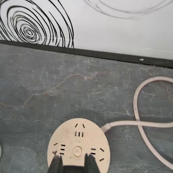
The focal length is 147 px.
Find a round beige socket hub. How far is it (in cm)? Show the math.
Location: (77, 142)
Edge pixels: (50, 139), (109, 150)
Apparent size = √((109 - 50)² + (150 - 139)²) = 60 px
Actual size ≈ 10.6 cm
Distance = focal length × actual size / apparent size = 147 × 10.6 / 60 = 26.0 cm
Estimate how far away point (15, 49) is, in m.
0.457
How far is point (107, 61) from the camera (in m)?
0.362
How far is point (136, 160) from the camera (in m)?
0.251
